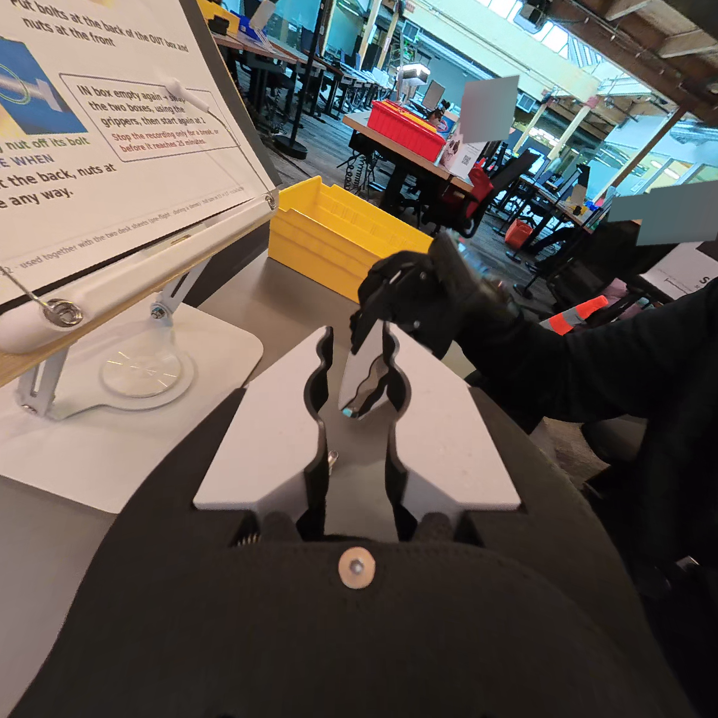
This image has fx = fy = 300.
<question>Find the depth of the instruction sheet near (x=116, y=116). (Unit: cm) Tell me briefly.</question>
<answer>Somewhere near 17.0 centimetres.</answer>
<question>How far is the spot at pixel (x=626, y=391) from the instruction sheet near (x=116, y=116), in cm? Tell me briefly.</question>
<answer>Looks like 55.3 centimetres.</answer>
<question>The spot at pixel (x=328, y=131) or the spot at pixel (x=626, y=391), farther from camera? Tell me briefly.</question>
<answer>The farther one is the spot at pixel (x=328, y=131).</answer>
